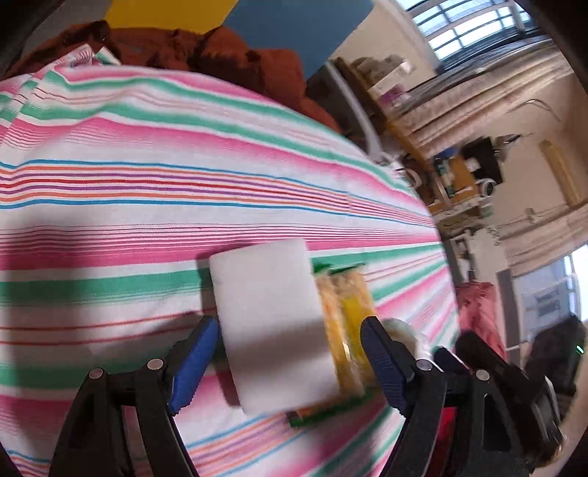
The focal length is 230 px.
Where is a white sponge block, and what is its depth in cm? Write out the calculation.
Location: (266, 295)
Edges: (222, 338), (323, 317)
Span in pixels = sqrt((323 - 222)**2 + (338 - 317)**2) = 103 px
Real span ~ 5.5 cm
Depth = focal length * real span / span in pixels = 230 * 5.5 / 103 = 12.3 cm
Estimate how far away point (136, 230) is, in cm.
10.8
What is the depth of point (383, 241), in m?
0.28
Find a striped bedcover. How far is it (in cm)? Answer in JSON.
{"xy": [131, 174], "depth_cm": 11.2}
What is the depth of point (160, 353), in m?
0.10
